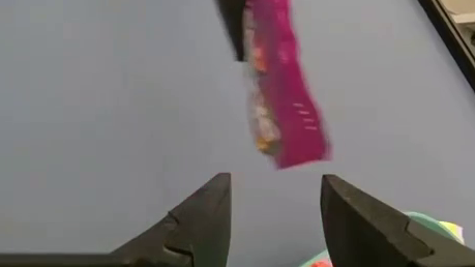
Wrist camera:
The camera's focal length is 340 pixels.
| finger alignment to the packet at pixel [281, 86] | Right 0.2 cm, up 2.5 cm. |
